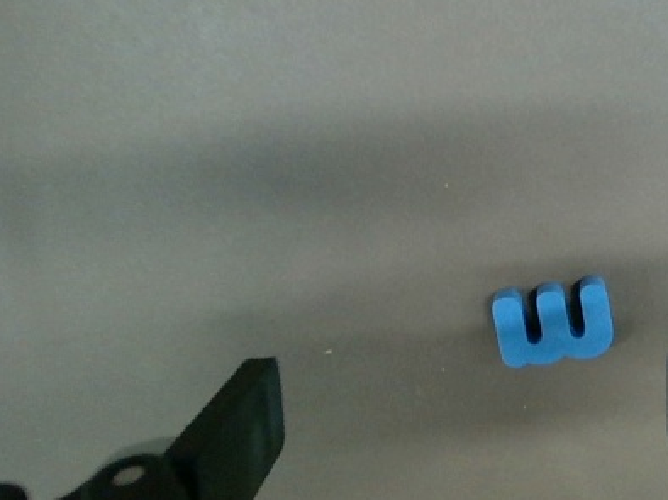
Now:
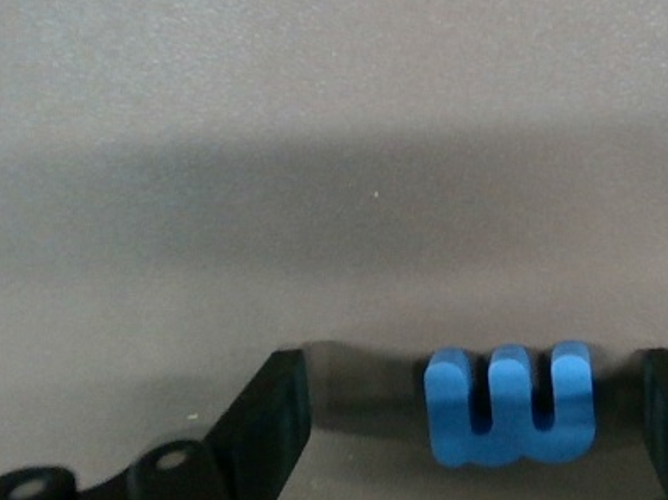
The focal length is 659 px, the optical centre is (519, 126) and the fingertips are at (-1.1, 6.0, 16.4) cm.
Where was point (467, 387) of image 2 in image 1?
[522, 312]
